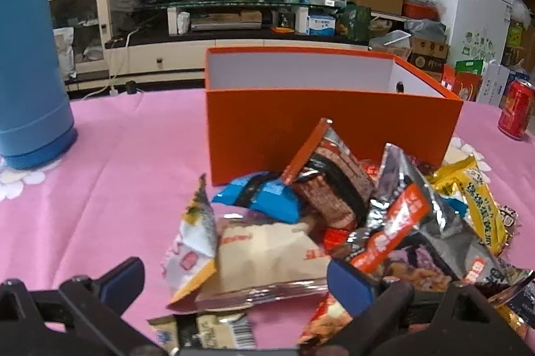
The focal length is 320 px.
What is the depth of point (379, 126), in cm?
29.6
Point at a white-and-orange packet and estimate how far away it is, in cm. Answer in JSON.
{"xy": [193, 255], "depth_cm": 19.2}
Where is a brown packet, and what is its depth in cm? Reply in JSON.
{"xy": [333, 179], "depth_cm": 23.4}
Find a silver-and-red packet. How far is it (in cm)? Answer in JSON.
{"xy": [414, 225], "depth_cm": 14.3}
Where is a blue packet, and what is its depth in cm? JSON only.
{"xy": [265, 196], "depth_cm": 24.6}
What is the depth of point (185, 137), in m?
0.397
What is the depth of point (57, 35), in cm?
136.4
